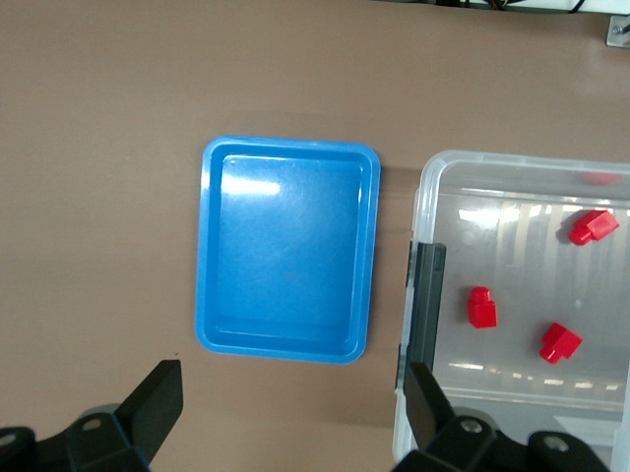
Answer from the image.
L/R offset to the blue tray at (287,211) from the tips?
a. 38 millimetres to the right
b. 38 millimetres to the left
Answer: b
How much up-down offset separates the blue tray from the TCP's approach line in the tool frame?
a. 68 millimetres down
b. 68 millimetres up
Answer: b
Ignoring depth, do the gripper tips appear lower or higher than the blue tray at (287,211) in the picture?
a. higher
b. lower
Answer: b
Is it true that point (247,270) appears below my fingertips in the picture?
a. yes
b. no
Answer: b
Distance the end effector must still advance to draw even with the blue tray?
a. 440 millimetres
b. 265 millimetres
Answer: a
